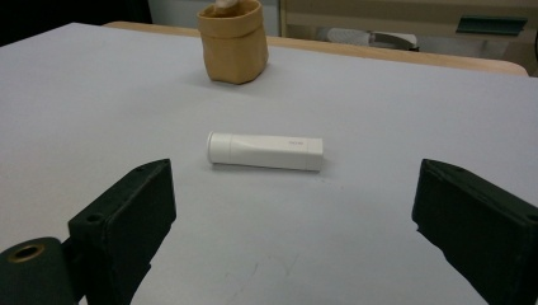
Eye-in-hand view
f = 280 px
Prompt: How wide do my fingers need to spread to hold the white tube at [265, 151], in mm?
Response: 25 millimetres

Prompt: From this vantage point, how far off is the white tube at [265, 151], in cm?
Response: 20.9 centimetres

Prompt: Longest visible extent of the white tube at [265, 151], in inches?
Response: 3.4 inches

